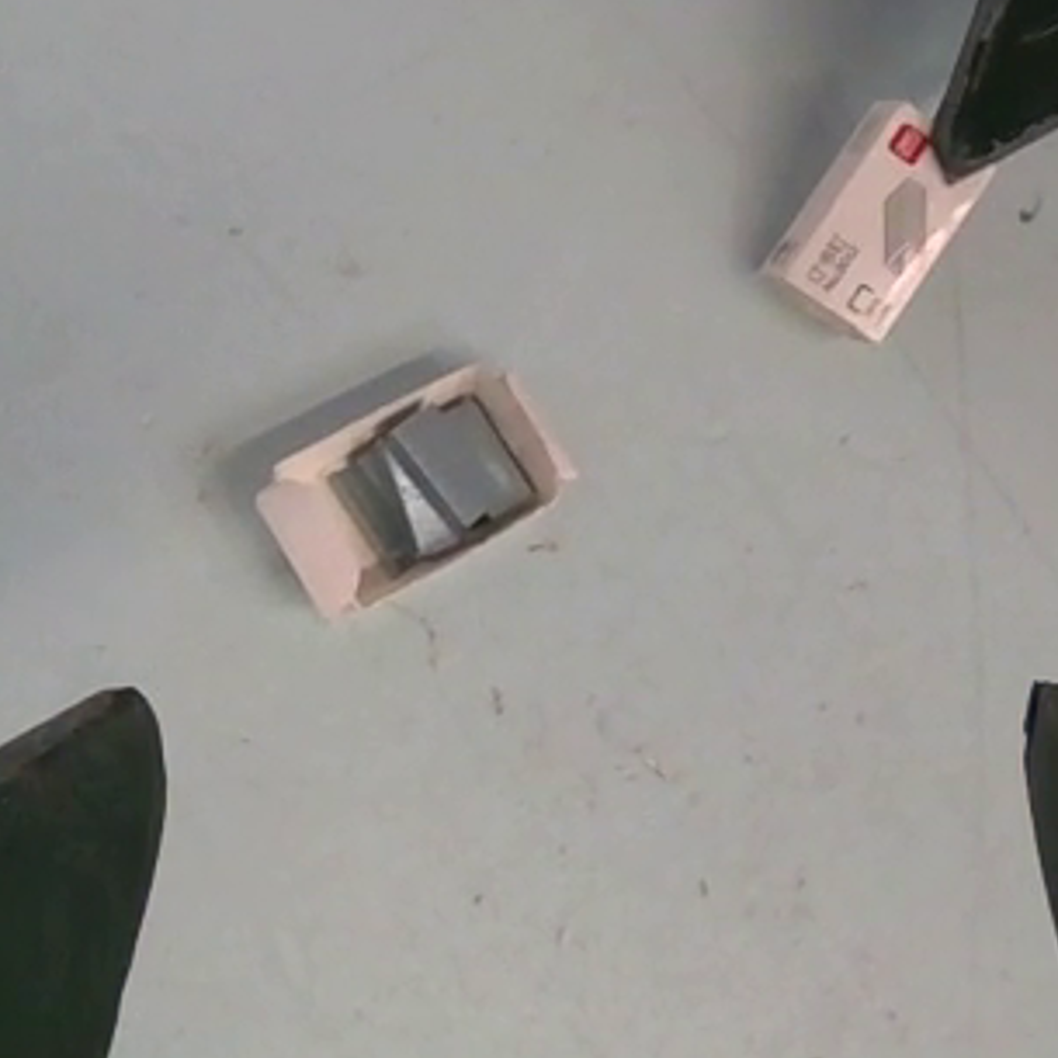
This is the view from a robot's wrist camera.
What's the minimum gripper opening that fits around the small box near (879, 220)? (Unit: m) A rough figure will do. Around 0.03 meters across.
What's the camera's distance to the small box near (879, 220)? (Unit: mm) The camera is 373 millimeters from the small box near (879, 220).
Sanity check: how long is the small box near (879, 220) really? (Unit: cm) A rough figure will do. around 5 centimeters
